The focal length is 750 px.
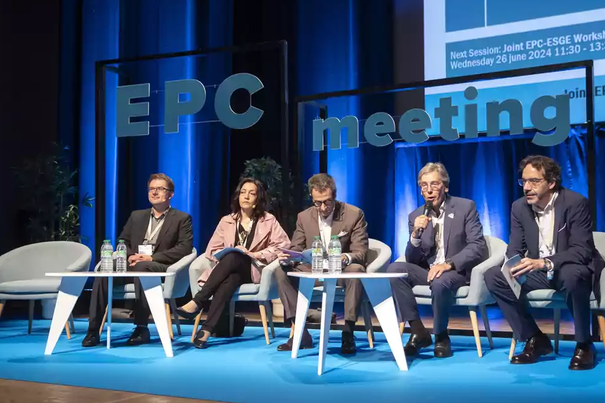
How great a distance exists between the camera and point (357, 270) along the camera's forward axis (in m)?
4.29

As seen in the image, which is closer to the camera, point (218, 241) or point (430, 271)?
point (430, 271)

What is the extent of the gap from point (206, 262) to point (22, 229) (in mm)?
3941

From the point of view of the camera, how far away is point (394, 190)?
7.05m

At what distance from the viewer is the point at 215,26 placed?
7843 mm

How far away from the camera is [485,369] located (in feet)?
11.7

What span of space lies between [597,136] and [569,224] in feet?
10.6

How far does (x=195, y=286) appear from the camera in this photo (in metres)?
4.81

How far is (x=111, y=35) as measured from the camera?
26.0ft

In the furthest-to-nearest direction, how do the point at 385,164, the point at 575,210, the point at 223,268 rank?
the point at 385,164 → the point at 223,268 → the point at 575,210

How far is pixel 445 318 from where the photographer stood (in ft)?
13.3

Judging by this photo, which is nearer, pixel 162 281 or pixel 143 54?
pixel 162 281

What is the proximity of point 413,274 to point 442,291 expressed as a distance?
11.6 inches

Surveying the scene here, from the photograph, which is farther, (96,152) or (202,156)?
(202,156)

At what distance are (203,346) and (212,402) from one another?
174 centimetres

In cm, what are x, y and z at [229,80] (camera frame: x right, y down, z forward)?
(-53, -89, 549)

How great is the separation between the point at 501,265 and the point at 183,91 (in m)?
2.70

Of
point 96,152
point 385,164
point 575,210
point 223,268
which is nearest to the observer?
point 575,210

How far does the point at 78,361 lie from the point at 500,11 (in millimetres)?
4428

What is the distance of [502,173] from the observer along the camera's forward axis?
692 cm

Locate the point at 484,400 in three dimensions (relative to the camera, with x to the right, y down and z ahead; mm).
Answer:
(680, 745, 2778)

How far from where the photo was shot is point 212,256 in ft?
15.7

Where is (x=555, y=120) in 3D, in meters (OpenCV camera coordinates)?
(1.56, -0.50, 4.59)
